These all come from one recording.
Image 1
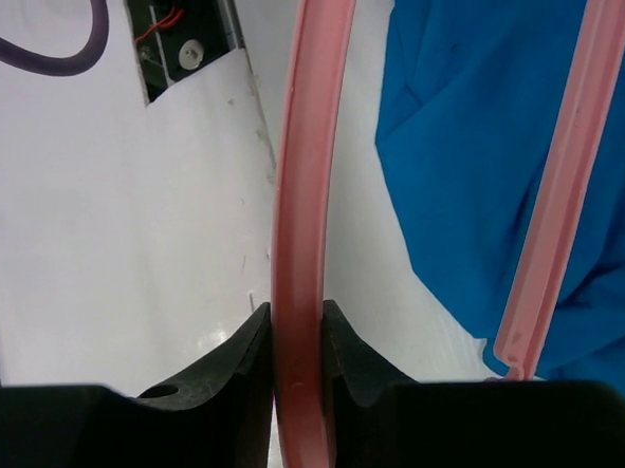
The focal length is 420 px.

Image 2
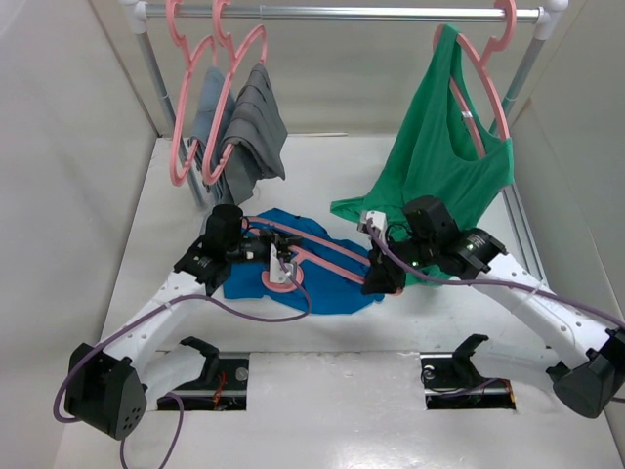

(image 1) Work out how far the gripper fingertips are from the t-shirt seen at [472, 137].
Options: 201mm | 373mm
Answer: 201mm
